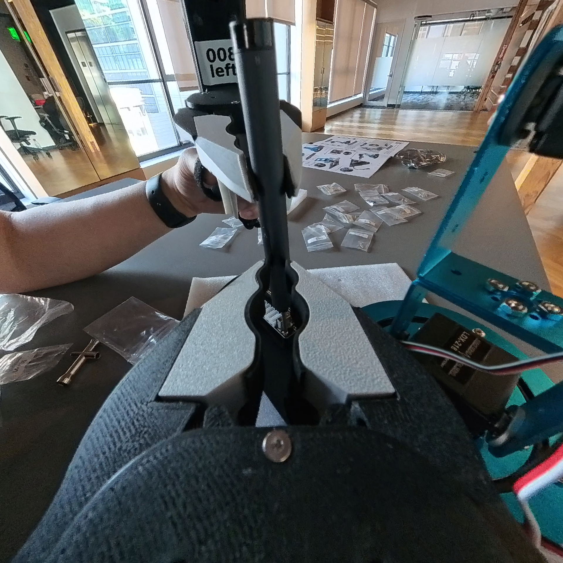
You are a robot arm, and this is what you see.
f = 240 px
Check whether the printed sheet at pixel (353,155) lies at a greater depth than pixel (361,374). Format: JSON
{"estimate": true}
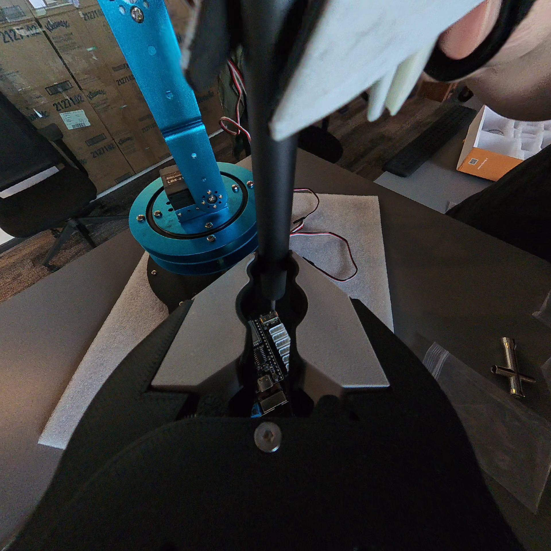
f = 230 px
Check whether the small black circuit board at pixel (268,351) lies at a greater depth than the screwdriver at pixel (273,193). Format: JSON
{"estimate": true}
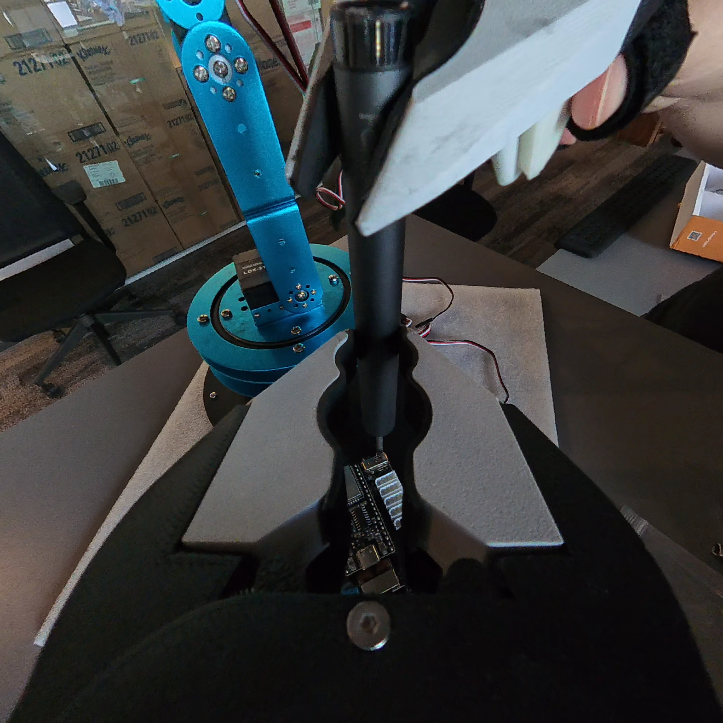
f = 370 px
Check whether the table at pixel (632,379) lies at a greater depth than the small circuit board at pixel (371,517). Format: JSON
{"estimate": true}
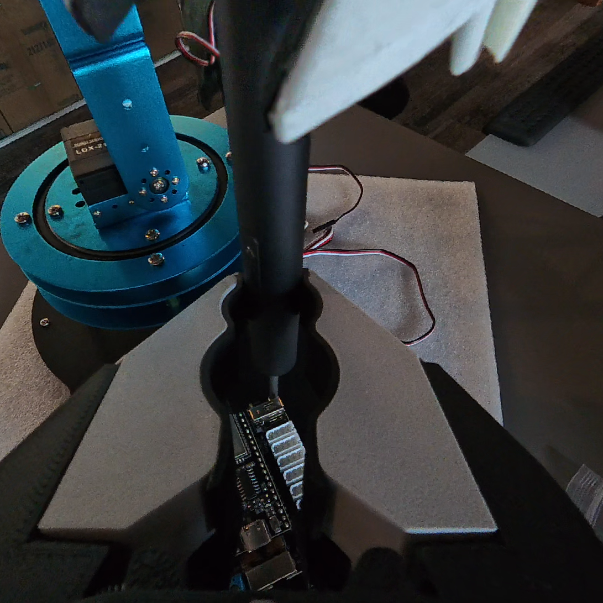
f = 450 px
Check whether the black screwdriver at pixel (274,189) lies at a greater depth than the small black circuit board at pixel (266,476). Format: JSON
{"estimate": false}
